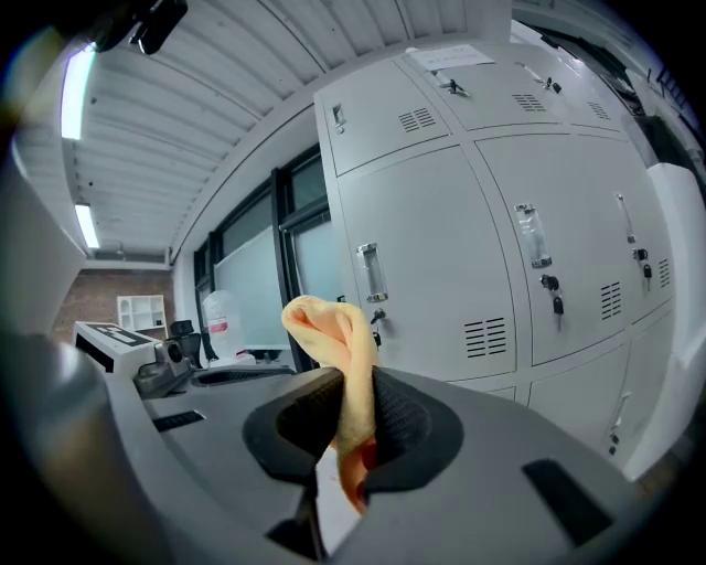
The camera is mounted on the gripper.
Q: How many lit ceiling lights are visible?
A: There are two lit ceiling lights.
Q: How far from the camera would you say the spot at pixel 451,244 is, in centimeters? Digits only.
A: 24.8
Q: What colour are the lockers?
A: Light grey
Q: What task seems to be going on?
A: Wiping or handling with a cloth
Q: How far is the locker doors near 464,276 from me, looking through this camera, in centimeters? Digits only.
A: 24.0
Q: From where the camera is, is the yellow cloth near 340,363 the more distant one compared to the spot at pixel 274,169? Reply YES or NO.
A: NO
